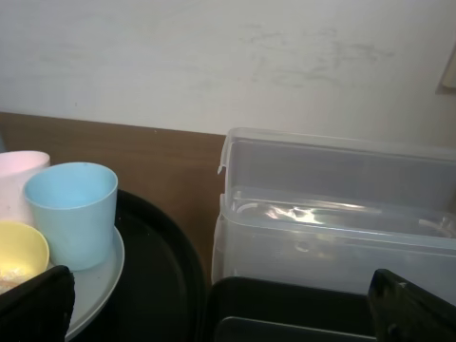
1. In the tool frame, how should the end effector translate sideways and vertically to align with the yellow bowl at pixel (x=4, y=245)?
0.192 meters to the left; 0.102 meters down
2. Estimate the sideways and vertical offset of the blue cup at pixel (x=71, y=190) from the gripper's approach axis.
0.144 meters to the left; 0.069 meters down
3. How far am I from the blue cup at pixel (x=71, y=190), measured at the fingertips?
0.247 meters
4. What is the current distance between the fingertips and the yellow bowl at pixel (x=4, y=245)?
0.262 meters
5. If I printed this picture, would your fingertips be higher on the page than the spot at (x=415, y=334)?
yes
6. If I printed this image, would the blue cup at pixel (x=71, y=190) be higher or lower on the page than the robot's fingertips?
higher
